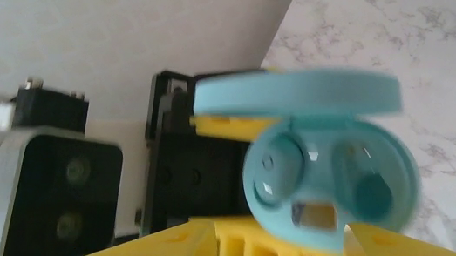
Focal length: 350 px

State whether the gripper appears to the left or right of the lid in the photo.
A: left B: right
A
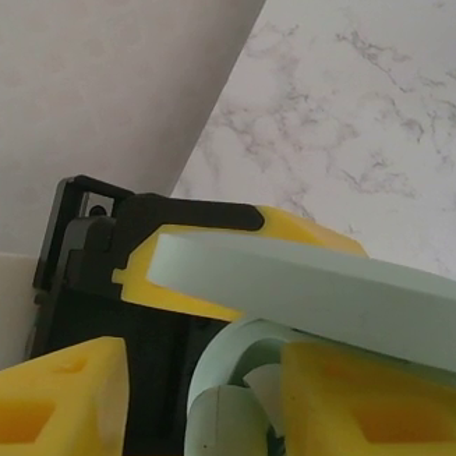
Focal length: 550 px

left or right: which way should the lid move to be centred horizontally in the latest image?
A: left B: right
A
